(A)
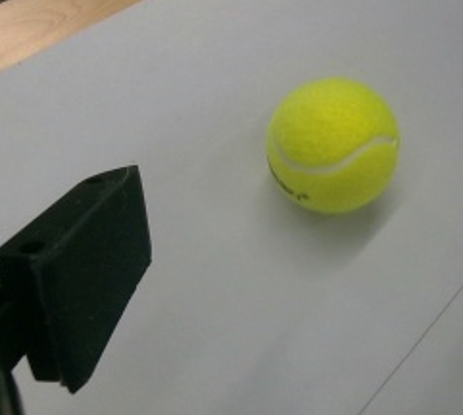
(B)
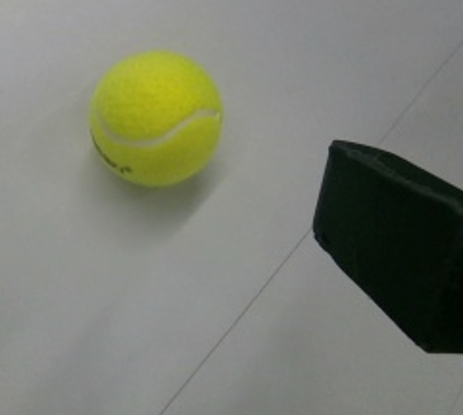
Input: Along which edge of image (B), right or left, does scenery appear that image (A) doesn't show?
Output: right
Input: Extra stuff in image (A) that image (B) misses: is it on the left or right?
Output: left
